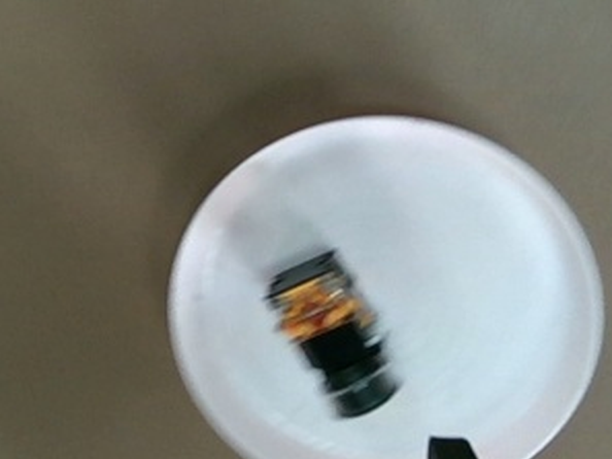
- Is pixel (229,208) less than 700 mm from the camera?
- yes
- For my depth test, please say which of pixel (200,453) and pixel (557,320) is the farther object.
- pixel (200,453)
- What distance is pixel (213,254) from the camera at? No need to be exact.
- 365 mm
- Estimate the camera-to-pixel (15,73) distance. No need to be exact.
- 350 mm
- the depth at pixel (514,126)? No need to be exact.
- 339 mm
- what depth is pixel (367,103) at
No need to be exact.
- 341 mm
